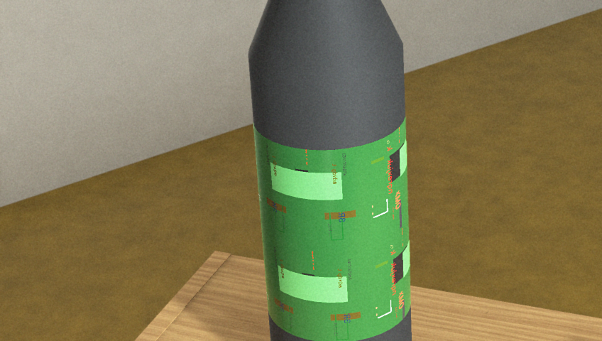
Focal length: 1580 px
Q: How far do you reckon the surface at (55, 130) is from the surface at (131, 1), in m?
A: Measured point to point, the surface at (55, 130) and the surface at (131, 1) are 0.38 m apart.
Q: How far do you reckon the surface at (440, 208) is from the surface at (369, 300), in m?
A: Measured point to point, the surface at (440, 208) and the surface at (369, 300) are 3.12 m apart.
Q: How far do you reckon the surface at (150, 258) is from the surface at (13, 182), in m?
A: Measured point to point, the surface at (150, 258) and the surface at (13, 182) are 0.50 m apart.
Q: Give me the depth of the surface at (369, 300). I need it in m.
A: Relative to the camera, the surface at (369, 300) sits at a depth of 0.80 m.
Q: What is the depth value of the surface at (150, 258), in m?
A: The picture puts the surface at (150, 258) at a depth of 3.76 m.
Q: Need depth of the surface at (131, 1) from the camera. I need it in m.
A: From the look of it, the surface at (131, 1) is 4.03 m from the camera.
